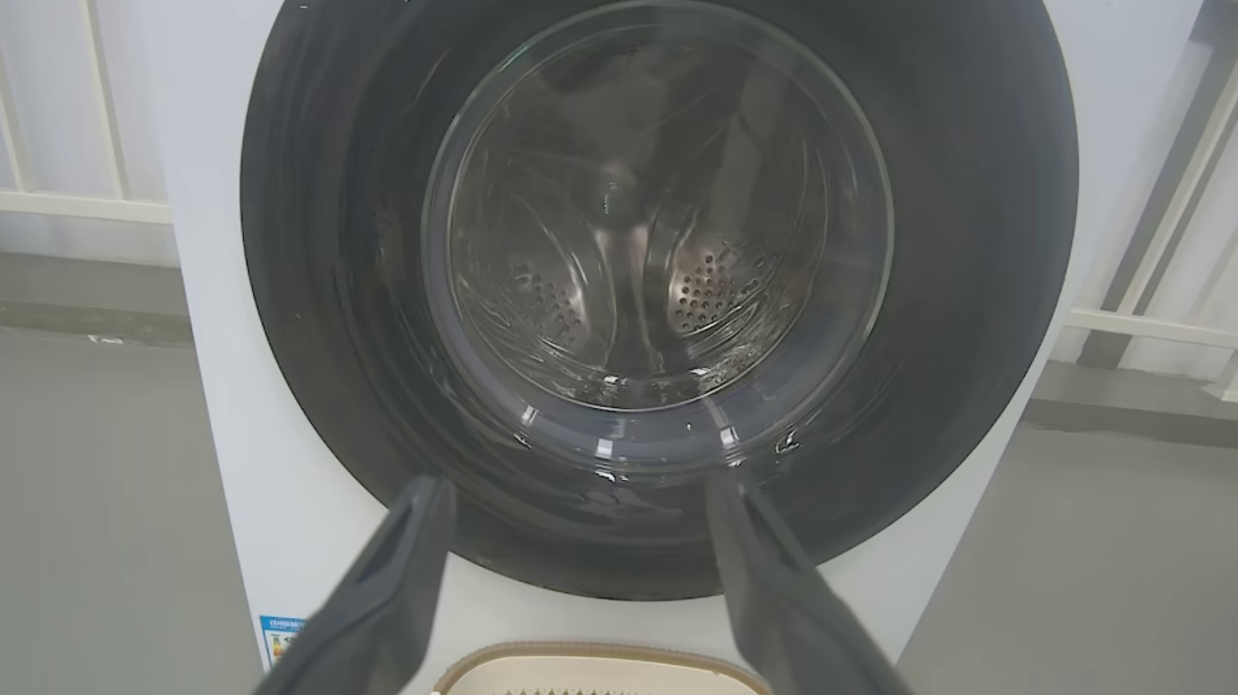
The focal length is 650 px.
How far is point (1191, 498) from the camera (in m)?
1.122
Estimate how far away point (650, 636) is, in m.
0.560
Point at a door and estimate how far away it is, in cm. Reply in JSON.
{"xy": [966, 245], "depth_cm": 37.2}
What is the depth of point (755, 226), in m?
0.429
